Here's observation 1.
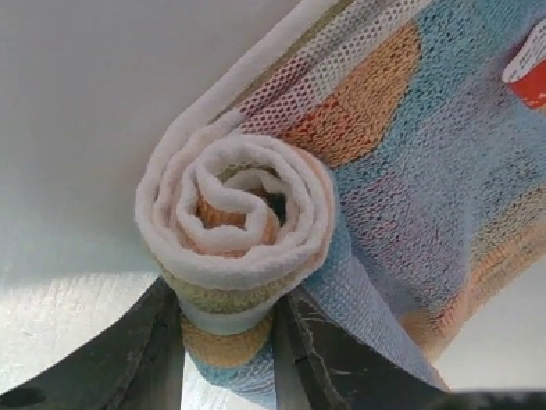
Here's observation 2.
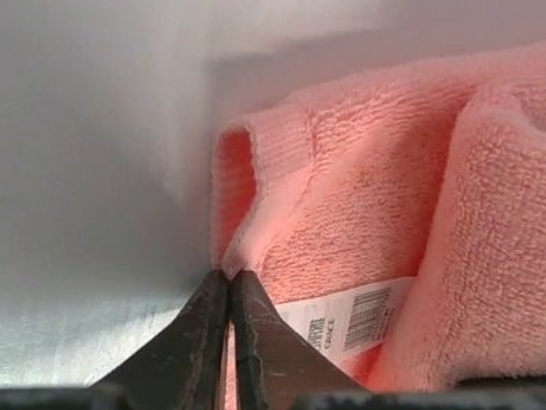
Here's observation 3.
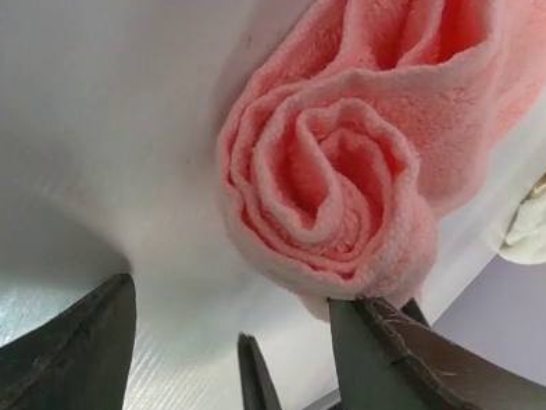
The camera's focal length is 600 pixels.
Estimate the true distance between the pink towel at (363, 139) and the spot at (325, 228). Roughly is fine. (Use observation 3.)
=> 21 mm
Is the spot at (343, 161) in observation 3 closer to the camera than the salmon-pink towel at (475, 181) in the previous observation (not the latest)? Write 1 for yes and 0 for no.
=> 1
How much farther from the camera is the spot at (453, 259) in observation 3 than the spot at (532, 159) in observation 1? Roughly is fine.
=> 312 mm
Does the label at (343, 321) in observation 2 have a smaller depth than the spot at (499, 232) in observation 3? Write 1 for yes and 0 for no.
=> 1
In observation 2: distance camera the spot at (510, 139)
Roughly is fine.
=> 149 mm
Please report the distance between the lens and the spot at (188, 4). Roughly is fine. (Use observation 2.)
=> 110 mm
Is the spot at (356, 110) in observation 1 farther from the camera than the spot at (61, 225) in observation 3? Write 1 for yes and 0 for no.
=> 1
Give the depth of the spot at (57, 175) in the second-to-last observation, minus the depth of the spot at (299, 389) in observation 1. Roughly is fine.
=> 20 mm
